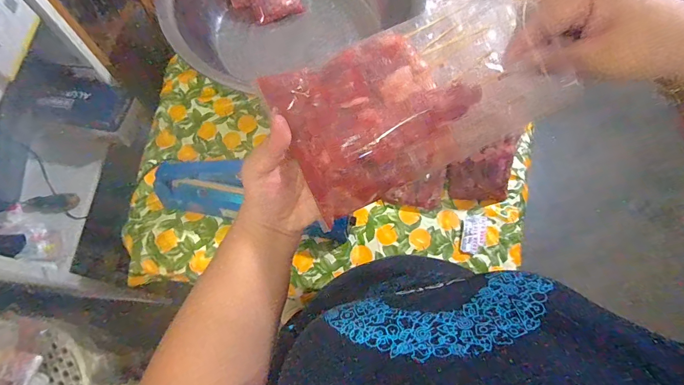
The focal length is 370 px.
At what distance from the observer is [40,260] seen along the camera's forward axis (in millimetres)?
761

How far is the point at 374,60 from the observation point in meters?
0.31

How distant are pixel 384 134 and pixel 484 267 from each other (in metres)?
0.56

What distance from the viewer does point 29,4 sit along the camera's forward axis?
2.194ft

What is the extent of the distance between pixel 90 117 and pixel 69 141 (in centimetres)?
7.3

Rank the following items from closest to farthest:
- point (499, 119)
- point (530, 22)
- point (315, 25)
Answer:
point (530, 22) → point (499, 119) → point (315, 25)

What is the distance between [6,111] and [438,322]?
3.219 feet

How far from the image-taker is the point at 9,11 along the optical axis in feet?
2.06

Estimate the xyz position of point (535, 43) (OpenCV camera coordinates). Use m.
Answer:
(0.147, -0.113, 0.275)

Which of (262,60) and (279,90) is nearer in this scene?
(279,90)

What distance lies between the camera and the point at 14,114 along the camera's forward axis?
2.614 ft

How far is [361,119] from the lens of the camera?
0.978 ft

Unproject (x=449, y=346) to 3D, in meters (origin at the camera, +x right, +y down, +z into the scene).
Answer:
(0.071, 0.101, 0.240)

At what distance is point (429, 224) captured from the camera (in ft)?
2.59

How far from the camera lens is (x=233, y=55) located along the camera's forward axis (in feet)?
3.23

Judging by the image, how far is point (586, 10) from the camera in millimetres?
249

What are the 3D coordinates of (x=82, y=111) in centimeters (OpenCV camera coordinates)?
(-61.1, -19.2, 87.1)

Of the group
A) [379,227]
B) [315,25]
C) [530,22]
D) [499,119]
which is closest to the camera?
[530,22]

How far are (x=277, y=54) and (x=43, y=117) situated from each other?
565mm

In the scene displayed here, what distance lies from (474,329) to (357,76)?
21.5 cm

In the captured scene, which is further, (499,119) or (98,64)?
(98,64)

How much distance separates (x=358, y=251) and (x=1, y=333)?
65.3 cm

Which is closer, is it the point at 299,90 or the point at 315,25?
the point at 299,90
